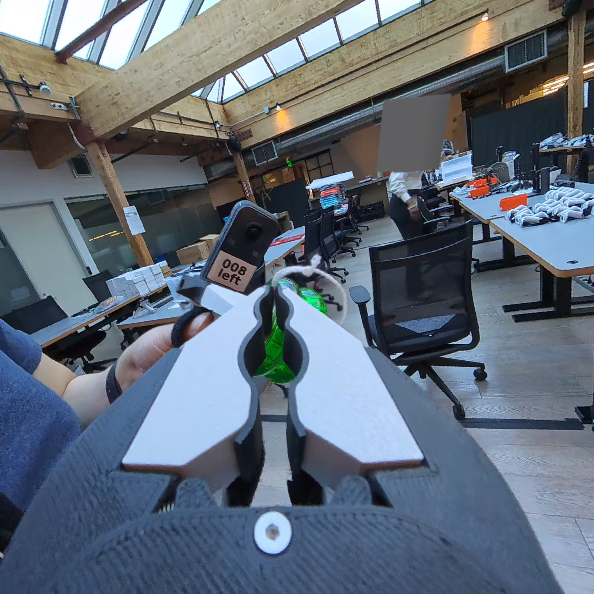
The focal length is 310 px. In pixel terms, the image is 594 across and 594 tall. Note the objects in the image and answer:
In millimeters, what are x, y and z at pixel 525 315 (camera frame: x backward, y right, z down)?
(-2380, 1635, 159)

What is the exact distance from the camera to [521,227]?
6.371 feet

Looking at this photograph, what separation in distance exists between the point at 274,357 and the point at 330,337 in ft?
0.182

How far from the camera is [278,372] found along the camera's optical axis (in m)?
0.154

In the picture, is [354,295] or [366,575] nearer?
[366,575]

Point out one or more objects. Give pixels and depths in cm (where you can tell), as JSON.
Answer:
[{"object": "person", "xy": [407, 198], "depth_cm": 282.1}, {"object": "black office chair", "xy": [427, 296], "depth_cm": 156.3}, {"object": "yoyo", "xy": [314, 301]}, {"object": "string", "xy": [295, 270]}]

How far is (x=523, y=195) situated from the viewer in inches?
92.80

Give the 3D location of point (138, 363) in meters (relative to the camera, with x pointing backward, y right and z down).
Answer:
(-0.261, -0.138, 0.060)

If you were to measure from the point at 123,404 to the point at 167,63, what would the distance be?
16.655 ft

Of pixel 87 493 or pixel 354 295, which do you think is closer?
pixel 87 493

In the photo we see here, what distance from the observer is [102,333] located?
3.442 metres

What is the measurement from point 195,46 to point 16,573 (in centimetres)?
491.5

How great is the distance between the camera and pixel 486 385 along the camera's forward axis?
1851 mm

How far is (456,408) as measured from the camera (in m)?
1.661

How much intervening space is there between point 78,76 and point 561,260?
20.330 feet

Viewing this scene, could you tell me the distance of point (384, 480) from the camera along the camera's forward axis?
2.38 inches

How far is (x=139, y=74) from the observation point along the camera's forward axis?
13.417 feet
